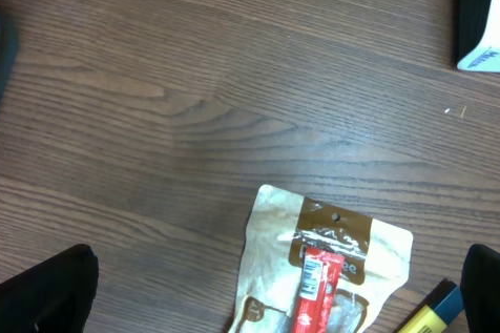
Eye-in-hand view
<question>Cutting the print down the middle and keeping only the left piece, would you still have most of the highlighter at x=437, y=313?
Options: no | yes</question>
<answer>no</answer>
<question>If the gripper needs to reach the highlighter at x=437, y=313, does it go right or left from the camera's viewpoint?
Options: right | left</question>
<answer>right</answer>
